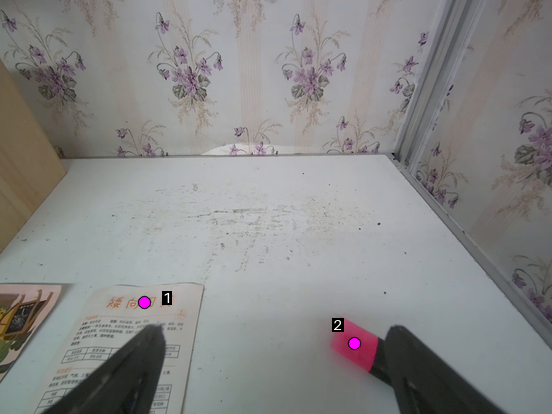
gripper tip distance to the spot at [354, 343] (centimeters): 12.9
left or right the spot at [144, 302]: left
